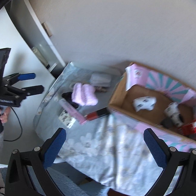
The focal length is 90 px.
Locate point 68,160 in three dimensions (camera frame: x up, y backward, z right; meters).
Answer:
(-0.216, -0.258, -0.107)

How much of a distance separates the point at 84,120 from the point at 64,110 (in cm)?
9.4

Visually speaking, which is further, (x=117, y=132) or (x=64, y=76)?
(x=64, y=76)

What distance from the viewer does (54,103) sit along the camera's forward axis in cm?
38.9

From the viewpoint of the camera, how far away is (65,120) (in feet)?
1.052

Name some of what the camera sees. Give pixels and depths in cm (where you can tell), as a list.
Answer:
- red packet [192,126]
- cardboard box [157,105]: 27.1 cm

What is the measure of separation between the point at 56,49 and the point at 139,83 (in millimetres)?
402

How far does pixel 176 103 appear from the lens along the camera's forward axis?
22.5cm

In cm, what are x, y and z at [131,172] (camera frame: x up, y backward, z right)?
(-22.3, -19.7, 9.7)

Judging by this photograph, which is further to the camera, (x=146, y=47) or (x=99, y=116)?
(x=99, y=116)

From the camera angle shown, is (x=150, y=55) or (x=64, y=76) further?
(x=64, y=76)

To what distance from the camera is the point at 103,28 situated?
0.208 m

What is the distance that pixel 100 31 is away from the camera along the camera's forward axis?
8.73 inches

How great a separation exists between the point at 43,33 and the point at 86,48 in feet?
0.697

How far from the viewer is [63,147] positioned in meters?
0.287

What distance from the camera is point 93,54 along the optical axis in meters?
0.329

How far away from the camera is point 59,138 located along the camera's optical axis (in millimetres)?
87

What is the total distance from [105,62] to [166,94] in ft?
0.849
